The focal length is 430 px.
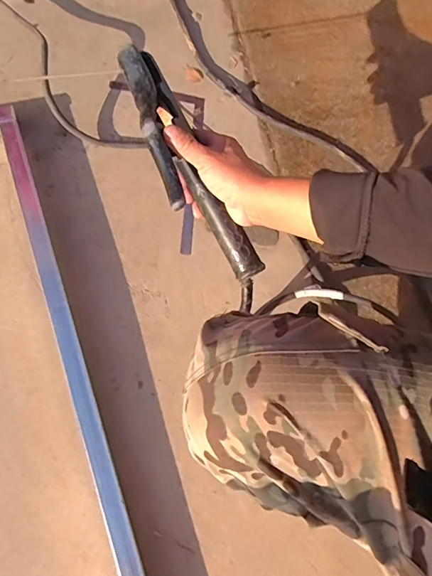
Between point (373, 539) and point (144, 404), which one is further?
point (144, 404)

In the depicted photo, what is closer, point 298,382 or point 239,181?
point 298,382

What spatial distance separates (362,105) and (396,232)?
0.635m

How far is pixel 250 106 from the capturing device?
84.5 cm

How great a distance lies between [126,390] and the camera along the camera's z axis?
64.6cm

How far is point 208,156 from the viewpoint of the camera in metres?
0.447

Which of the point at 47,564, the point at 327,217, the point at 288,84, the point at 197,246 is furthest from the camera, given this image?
the point at 288,84

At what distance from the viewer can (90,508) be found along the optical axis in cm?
59.4

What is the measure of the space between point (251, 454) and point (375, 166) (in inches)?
28.51

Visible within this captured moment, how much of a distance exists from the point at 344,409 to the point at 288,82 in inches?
30.17

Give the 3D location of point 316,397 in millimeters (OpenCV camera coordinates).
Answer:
(75, 82, 323)

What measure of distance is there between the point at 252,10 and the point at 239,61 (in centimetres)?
13.5

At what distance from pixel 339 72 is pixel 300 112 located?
15.4 centimetres

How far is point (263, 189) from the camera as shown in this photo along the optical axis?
0.436m

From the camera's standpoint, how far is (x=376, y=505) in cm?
34.0

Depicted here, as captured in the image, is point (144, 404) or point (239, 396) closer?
point (239, 396)

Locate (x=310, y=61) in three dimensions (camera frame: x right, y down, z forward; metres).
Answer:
(0.201, -0.483, 0.918)

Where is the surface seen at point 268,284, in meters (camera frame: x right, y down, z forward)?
(0.090, -0.007, 0.745)

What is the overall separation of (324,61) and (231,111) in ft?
0.868

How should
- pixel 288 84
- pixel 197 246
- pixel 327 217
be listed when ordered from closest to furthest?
pixel 327 217
pixel 197 246
pixel 288 84

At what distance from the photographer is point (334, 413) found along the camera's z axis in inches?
12.73

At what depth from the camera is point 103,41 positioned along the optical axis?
82.0cm

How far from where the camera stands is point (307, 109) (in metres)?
0.879
